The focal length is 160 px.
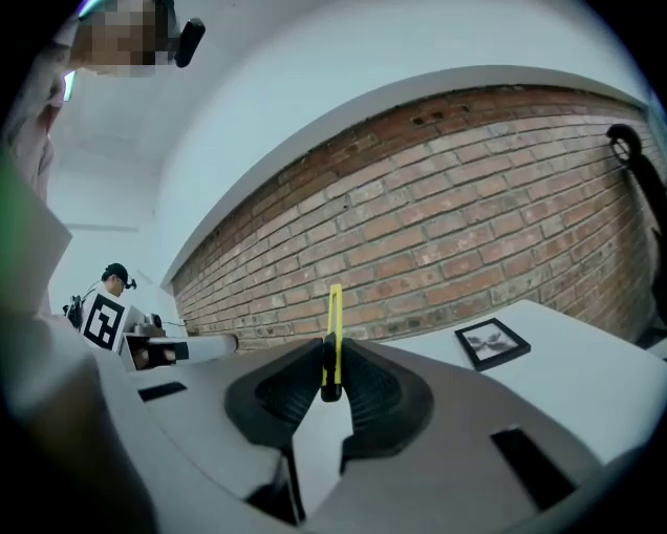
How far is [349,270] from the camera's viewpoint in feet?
1.593

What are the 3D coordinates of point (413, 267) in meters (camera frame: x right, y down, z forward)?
(0.221, 0.000, 0.408)

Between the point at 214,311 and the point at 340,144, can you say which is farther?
the point at 214,311

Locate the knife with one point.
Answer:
[335,319]

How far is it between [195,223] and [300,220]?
60.0cm

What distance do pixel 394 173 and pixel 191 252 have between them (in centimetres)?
125.2

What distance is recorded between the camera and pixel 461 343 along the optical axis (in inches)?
10.60

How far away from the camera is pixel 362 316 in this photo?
1.550ft

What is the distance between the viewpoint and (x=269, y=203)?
616 mm

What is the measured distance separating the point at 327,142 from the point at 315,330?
2.278 feet

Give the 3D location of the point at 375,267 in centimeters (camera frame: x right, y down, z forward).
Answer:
(12.4, 0.0, 45.2)

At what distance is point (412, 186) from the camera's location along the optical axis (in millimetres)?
397

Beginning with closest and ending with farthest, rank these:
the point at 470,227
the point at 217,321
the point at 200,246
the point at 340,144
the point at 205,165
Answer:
the point at 470,227 < the point at 340,144 < the point at 205,165 < the point at 217,321 < the point at 200,246

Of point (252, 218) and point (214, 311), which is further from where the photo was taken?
point (214, 311)

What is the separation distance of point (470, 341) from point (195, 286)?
1.494 metres

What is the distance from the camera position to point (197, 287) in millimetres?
946

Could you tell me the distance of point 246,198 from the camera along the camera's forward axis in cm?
67.5

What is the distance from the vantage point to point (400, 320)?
1.399 feet
